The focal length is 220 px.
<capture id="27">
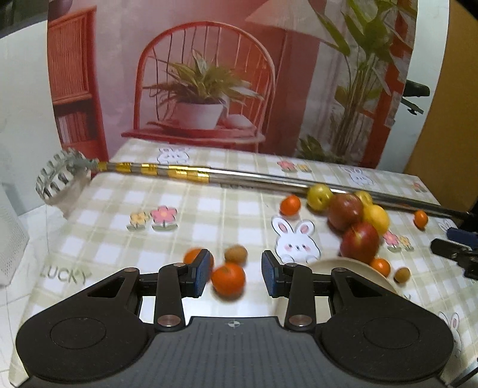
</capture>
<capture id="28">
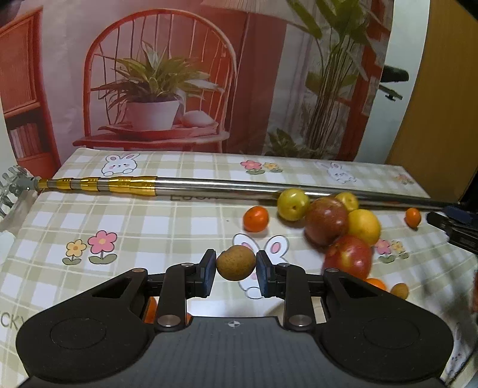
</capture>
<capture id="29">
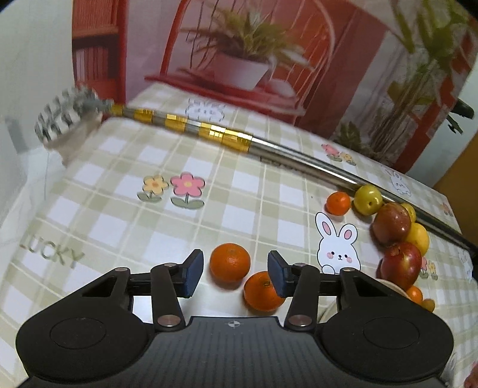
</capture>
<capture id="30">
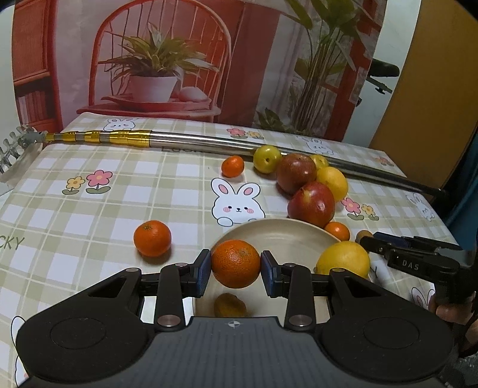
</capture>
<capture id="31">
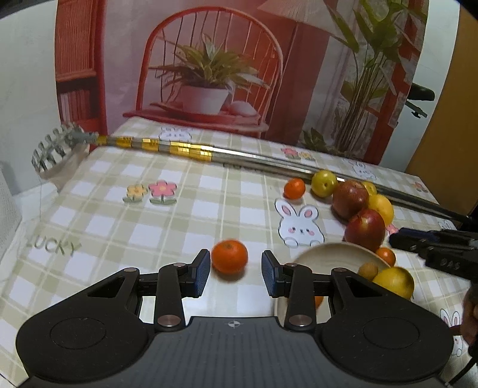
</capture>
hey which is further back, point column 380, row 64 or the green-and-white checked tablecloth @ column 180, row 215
Point column 380, row 64

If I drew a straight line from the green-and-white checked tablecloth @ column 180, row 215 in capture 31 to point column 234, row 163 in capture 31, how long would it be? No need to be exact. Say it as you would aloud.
One hundred fifty-four millimetres

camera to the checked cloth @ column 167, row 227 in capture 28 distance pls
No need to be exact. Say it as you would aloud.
Two hundred eighty-eight millimetres

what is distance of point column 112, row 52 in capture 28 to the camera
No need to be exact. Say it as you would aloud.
Three hundred ninety-six millimetres

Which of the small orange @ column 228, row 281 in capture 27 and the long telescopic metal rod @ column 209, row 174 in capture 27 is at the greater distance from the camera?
The long telescopic metal rod

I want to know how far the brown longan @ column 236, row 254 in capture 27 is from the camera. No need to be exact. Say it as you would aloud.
Two hundred seventy-seven millimetres

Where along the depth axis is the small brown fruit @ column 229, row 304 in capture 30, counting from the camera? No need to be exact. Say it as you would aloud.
One hundred seventy-four millimetres

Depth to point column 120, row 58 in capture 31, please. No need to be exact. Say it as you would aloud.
Four hundred eighty-eight millimetres

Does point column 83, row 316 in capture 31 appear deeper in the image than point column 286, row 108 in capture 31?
Nope

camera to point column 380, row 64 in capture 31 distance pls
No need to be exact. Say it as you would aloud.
Five hundred eighteen millimetres

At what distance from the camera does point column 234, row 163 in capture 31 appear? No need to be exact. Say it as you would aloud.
Three hundred ninety-seven millimetres

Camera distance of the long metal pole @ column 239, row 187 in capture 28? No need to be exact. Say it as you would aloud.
Three hundred thirty-six millimetres

